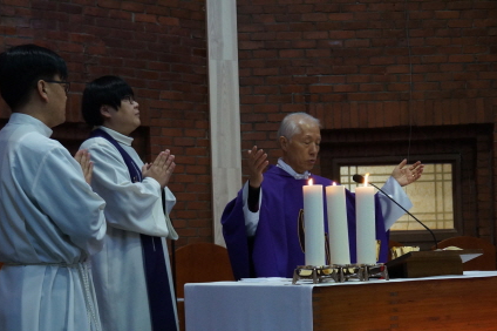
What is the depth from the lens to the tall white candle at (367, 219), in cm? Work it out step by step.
Opposite edges: (365, 175), (366, 265)
Real size across the view ≈ 35.8 cm
Size in the image = sqrt((366 - 365)^2 + (265 - 175)^2) = 90 px
Focal length ≈ 1090 px
Distance = focal length * real size / size in the image = 1090 * 35.8 / 90 = 433.6 cm
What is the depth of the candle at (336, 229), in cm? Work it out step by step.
Opposite edges: (334, 184), (340, 265)
Real size across the view ≈ 31.8 cm
Size in the image = sqrt((340 - 334)^2 + (265 - 184)^2) = 81 px
Distance = focal length * real size / size in the image = 1090 * 31.8 / 81 = 427.9 cm
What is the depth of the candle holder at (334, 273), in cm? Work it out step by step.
Opposite edges: (292, 275), (387, 272)
Real size across the view ≈ 37.3 cm
Size in the image = sqrt((387 - 292)^2 + (275 - 272)^2) = 95 px
Distance = focal length * real size / size in the image = 1090 * 37.3 / 95 = 428.0 cm
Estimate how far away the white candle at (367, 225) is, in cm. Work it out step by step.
Opposite edges: (364, 176), (367, 265)
Real size across the view ≈ 35.6 cm
Size in the image = sqrt((367 - 364)^2 + (265 - 176)^2) = 89 px
Distance = focal length * real size / size in the image = 1090 * 35.6 / 89 = 436.0 cm
